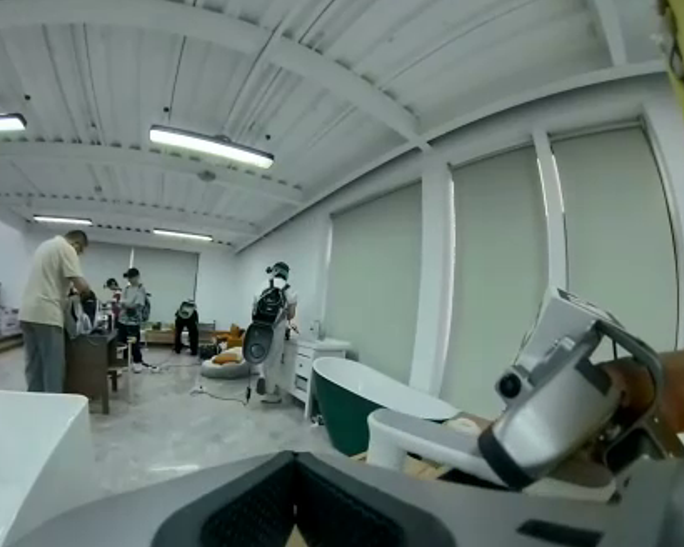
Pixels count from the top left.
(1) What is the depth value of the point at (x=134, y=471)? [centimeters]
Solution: 86.0 centimeters
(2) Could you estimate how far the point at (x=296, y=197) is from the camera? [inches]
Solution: 143.6 inches
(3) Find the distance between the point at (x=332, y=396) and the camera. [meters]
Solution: 1.774 meters
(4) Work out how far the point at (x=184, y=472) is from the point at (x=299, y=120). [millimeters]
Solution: 3051 millimeters
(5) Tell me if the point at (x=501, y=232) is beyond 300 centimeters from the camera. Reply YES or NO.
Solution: NO
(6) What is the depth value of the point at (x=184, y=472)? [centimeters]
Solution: 101.3 centimeters
